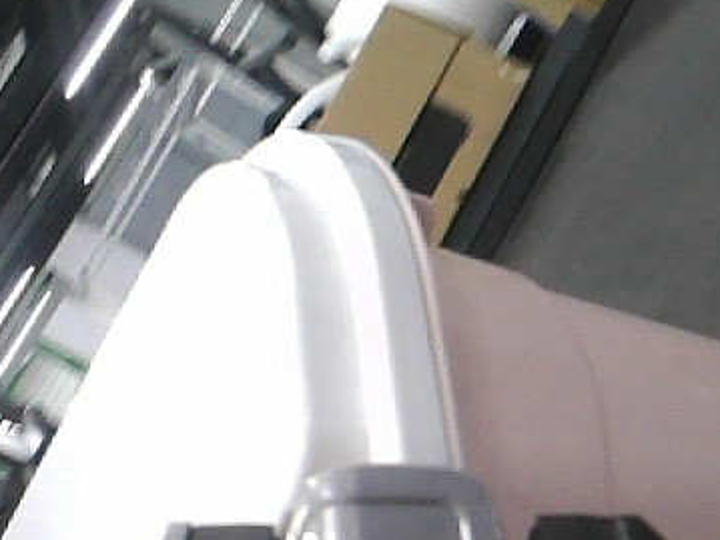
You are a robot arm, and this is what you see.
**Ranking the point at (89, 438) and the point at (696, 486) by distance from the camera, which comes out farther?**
The point at (89, 438)

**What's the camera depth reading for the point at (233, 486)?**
Approximately 14.5 cm

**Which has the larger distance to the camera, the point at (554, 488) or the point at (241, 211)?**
The point at (241, 211)

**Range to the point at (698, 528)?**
Approximately 16.5 cm

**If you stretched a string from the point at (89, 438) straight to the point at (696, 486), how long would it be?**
Approximately 14.2 cm

